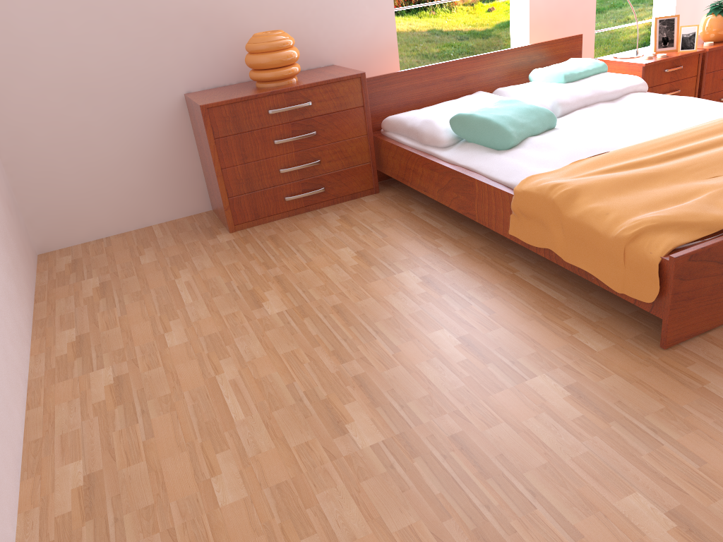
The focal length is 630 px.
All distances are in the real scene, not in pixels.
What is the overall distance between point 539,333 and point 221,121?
172 cm

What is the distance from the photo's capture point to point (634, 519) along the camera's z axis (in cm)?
130

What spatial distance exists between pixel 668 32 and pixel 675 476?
2.97 metres

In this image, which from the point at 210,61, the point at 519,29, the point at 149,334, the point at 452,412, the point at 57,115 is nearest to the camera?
the point at 452,412

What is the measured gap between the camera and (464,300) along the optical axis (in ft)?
7.19

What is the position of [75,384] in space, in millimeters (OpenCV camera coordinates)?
(-925, 366, 2023)

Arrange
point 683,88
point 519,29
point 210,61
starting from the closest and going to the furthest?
1. point 210,61
2. point 683,88
3. point 519,29

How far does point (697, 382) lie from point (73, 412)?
178 centimetres

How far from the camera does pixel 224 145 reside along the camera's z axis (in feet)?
9.47

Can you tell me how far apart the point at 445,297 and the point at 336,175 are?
1.18m

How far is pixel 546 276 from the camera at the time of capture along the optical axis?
2275 millimetres

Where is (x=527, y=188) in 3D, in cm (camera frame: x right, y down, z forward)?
(58, -29, 220)

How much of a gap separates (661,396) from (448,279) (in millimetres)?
898

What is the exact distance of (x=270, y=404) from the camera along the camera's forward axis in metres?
1.80

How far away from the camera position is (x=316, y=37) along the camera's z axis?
329 cm

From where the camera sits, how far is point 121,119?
3.04m

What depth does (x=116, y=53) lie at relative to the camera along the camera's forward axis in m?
2.93

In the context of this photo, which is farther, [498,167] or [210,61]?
[210,61]

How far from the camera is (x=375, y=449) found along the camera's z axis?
1.58 m

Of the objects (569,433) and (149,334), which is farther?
(149,334)

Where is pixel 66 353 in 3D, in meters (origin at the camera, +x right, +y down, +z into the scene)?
(-1.04, 0.29, 2.20)

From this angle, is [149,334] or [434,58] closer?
[149,334]

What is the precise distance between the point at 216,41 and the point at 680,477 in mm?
2731
